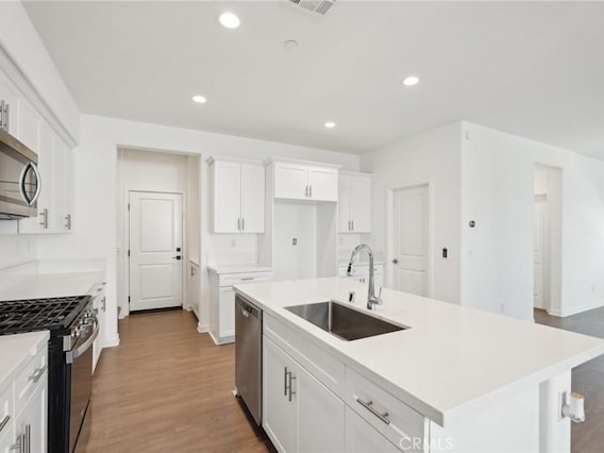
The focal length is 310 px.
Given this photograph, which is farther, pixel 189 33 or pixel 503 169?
pixel 503 169

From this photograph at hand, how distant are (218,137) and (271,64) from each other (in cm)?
206

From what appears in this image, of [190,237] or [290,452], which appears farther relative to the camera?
[190,237]

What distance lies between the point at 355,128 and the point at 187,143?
2.26 m

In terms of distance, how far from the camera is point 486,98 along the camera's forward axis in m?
3.12

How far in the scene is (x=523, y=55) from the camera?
2.35 metres

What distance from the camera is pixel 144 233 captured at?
533 centimetres

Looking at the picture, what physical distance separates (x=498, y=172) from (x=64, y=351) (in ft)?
15.9

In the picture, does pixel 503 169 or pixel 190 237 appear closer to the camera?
pixel 503 169

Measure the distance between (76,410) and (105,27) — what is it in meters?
2.34

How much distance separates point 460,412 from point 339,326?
4.17 feet

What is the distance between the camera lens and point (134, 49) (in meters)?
2.32

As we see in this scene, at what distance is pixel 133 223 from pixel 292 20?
4.49m

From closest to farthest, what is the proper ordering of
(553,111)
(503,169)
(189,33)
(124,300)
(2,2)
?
(2,2) → (189,33) → (553,111) → (503,169) → (124,300)

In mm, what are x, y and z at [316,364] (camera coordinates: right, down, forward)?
(68, 642, 1434)

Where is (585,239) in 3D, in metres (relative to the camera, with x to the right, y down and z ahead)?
(5.18, 0.24, 5.52)

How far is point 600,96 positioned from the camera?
309 cm

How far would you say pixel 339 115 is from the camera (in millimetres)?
3647

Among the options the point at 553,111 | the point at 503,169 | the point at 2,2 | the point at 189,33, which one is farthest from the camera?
the point at 503,169

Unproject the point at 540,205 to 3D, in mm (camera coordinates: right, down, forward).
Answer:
(4503, -391, 5711)

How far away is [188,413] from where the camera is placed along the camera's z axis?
2366 mm

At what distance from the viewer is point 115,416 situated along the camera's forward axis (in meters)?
2.33

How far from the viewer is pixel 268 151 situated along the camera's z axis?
4.72 m
